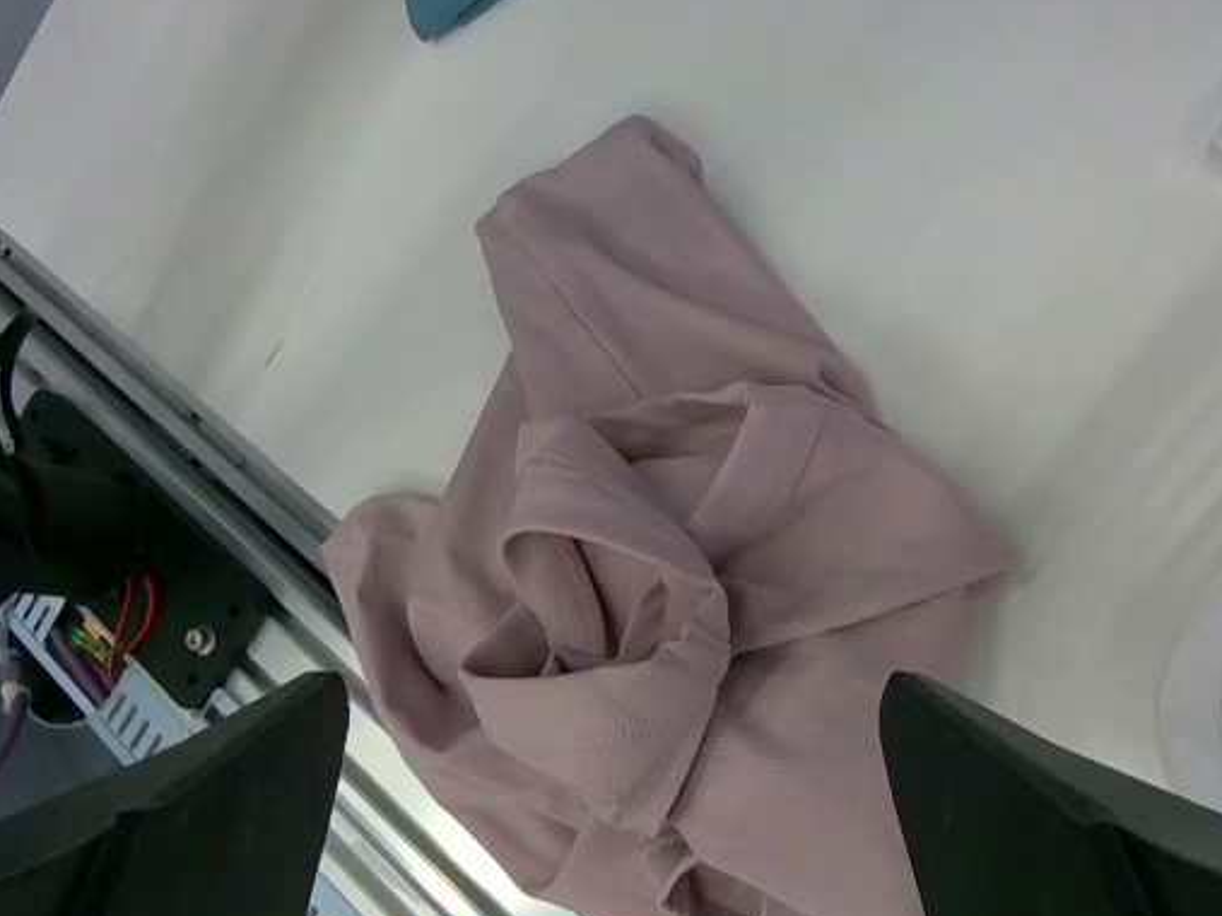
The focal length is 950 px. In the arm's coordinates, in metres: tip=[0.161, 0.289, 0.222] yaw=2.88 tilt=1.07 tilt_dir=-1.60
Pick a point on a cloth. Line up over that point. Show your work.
Cloth: at (664, 526)
Where the gripper would land: (821, 706)
Gap right in the image: about -0.041 m
Gap up in the image: about 0.056 m
Image right, in the arm's axes = (cos(yaw), sin(yaw)) = (cos(2.88), sin(2.88)) = (-0.966, 0.259)
Image up, in the arm's axes = (-sin(yaw), cos(yaw)) = (-0.259, -0.966)
Move = gap right * image right + gap up * image up = -0.041 * (-0.966, 0.259) + 0.056 * (-0.259, -0.966) = (0.025, -0.065) m
Goal = tip + move = (0.161, 0.289) + (0.025, -0.065) = (0.186, 0.224) m
Distance to move = sqrt(0.025^2 + (-0.065)^2) = 0.070 m
Lined up to begin with (within 0.02 m)? 0.070 >= 0.02, so no
